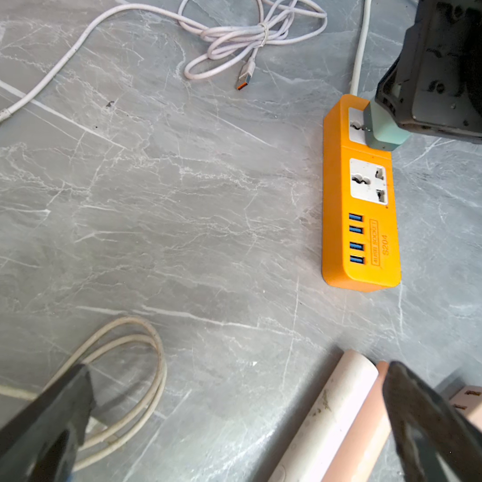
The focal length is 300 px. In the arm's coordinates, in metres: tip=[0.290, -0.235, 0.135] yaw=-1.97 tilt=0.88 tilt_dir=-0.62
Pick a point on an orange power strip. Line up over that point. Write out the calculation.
Orange power strip: pixel (358, 243)
Spot straight below the gripper: (194, 357)
Offset right in the picture ≈ 0.115 m
Offset up in the picture ≈ 0.073 m
Picture right, in the arm's axes = (cos(yaw), sin(yaw)) = (cos(-1.97), sin(-1.97)) = (-0.389, -0.921)
Picture up, in the arm's axes = (-sin(yaw), cos(yaw)) = (0.921, -0.389)
Move = offset right · picture right + offset up · picture up = 0.115 · (-0.389, -0.921) + 0.073 · (0.921, -0.389) = (0.022, -0.134) m
Target = tip + move = (0.290, -0.235) + (0.022, -0.134) = (0.312, -0.369) m
Distance to move = √(0.022² + (-0.134)²) = 0.136 m
Lined up before the move (within 0.02 m)? 0.136 ≥ 0.02, so no
